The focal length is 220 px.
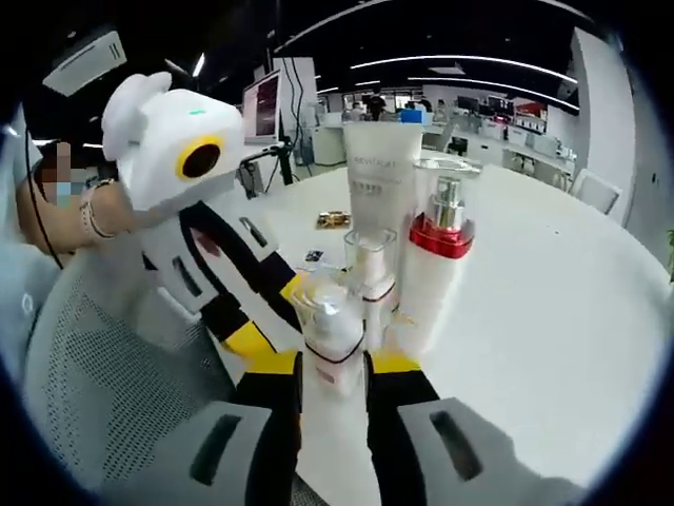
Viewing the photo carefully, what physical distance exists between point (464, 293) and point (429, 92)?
222.05 inches

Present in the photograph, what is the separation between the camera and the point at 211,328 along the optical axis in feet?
0.346

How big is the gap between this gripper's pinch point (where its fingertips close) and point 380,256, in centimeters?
5.5

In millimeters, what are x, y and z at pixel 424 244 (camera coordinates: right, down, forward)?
(52, -5, 120)

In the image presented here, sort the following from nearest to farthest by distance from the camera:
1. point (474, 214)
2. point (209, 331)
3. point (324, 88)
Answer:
point (209, 331)
point (474, 214)
point (324, 88)

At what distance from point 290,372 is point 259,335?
4.3 centimetres

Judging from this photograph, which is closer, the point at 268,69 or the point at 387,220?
the point at 387,220

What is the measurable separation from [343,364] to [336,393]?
0.069 m

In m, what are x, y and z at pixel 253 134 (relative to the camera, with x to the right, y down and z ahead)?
(-0.289, -0.422, 0.674)

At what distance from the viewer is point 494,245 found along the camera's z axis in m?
0.305

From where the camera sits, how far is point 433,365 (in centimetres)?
17.1

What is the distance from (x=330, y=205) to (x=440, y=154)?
78.2cm

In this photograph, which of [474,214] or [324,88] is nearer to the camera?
[474,214]

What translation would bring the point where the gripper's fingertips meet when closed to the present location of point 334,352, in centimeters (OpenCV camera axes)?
(-1.1, -0.2, -1.6)

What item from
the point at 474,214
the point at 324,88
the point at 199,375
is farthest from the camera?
the point at 324,88

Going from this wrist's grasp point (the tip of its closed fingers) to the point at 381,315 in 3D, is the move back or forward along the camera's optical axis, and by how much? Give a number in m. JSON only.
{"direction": "forward", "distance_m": 0.027}

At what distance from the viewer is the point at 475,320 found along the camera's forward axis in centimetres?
20.0

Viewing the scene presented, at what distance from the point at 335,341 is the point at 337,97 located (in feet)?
18.751

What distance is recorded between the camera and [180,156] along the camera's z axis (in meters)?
0.075

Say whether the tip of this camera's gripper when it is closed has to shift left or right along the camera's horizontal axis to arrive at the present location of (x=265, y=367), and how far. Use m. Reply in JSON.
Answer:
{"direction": "left", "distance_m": 0.042}

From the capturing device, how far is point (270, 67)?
54.5cm

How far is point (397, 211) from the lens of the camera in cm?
13.6

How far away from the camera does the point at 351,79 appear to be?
4.063 meters

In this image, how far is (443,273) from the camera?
11.8 cm

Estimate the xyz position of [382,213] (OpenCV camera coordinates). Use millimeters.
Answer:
(32, -26, 144)
